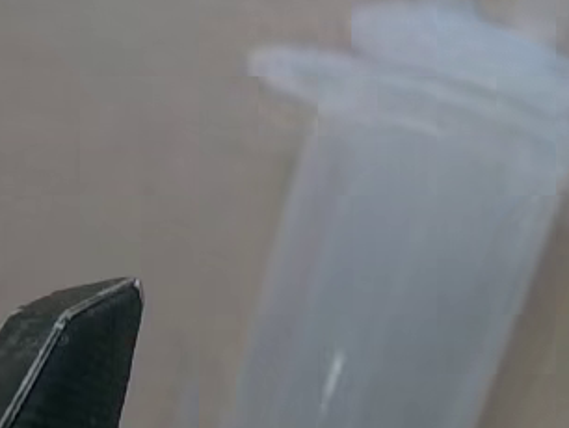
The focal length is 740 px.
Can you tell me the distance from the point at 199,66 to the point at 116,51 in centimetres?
1.6

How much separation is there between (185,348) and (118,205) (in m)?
0.029

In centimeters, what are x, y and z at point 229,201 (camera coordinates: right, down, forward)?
(-1.0, -0.2, 13.0)

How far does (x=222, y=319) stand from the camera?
127 mm

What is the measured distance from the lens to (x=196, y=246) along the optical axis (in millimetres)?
131

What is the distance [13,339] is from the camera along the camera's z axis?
0.243 ft

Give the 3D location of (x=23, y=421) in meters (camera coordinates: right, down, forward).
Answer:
(-0.023, 0.018, 0.064)

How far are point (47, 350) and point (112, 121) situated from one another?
0.073 meters

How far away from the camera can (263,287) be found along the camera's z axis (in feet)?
0.412

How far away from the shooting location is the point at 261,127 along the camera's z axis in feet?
0.429

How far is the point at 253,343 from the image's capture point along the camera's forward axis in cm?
12.4

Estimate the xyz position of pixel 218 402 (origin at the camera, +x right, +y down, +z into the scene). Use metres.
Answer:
(-0.011, 0.032, 0.124)

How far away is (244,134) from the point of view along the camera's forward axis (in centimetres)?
13.2

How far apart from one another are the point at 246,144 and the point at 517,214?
0.157 feet

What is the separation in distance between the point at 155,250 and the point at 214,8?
4.5 centimetres

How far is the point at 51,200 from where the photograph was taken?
138 millimetres

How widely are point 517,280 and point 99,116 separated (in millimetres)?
80

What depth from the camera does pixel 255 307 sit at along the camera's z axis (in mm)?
125
